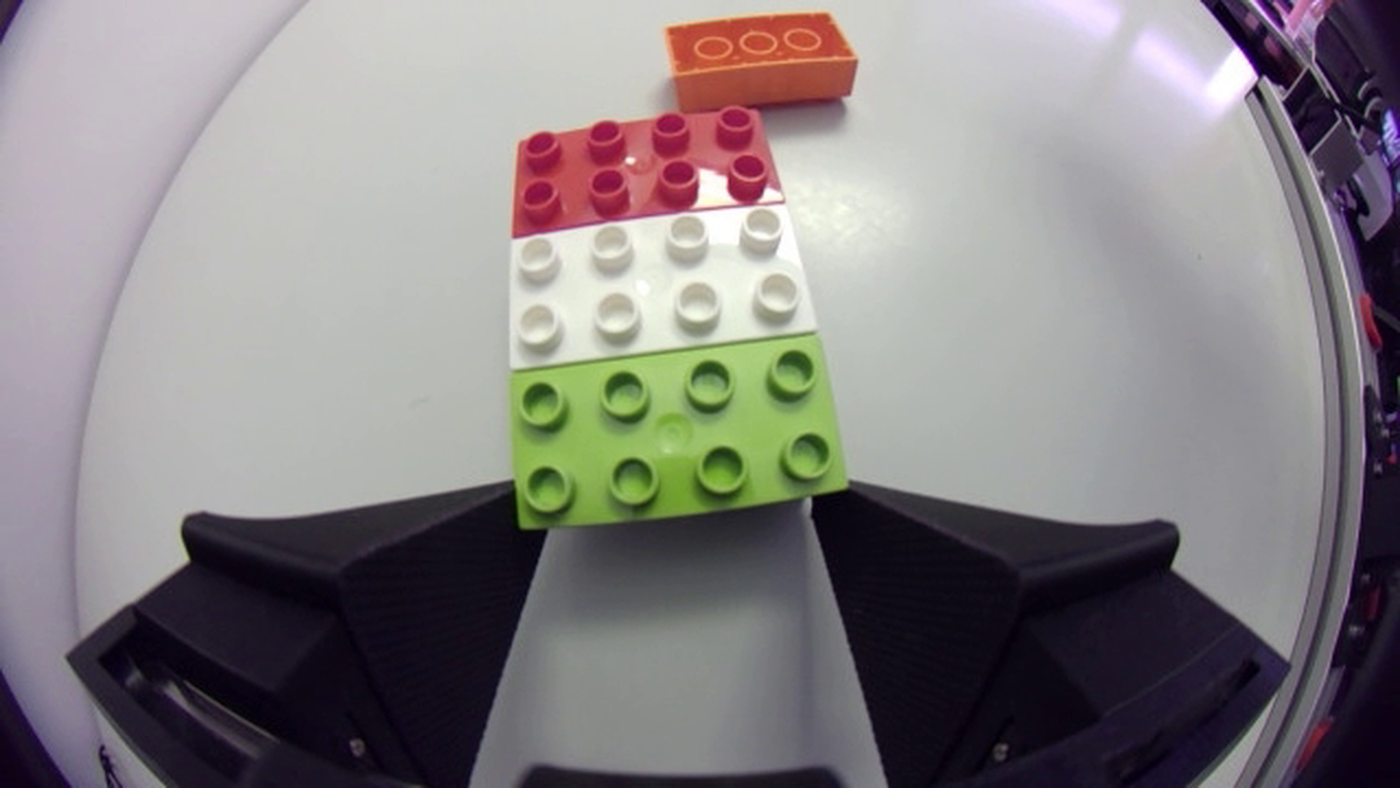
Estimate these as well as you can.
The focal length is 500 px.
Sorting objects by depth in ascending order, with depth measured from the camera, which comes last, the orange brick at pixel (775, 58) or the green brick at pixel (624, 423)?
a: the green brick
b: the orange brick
b
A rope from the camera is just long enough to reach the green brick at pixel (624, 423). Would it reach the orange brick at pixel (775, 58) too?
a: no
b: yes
a
